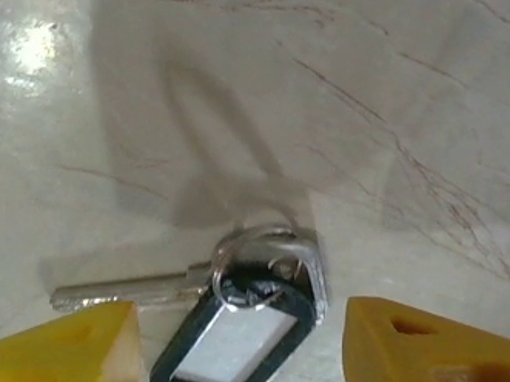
<question>What is the distance that the fingertips are from the black oval tag located at (x=234, y=342)?</question>
<answer>3.3 cm.</answer>
